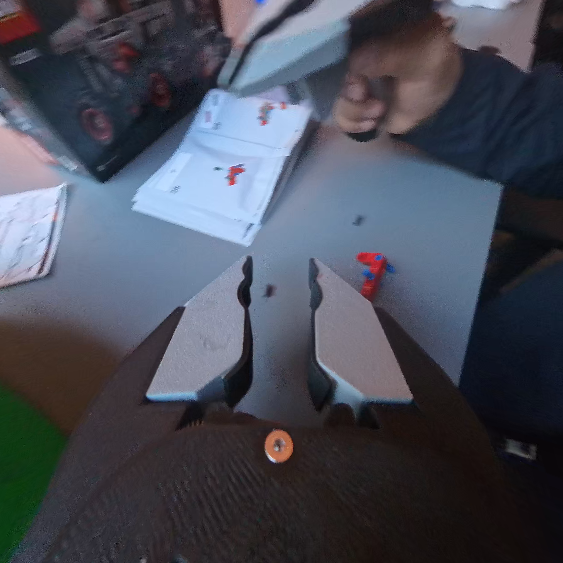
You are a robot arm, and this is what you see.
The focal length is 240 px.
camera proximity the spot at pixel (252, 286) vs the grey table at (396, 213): the spot at pixel (252, 286)
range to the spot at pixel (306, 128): 0.257 metres
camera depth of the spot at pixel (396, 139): 0.282 metres
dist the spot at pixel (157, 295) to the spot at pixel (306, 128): 0.229 metres
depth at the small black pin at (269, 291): 0.189 metres
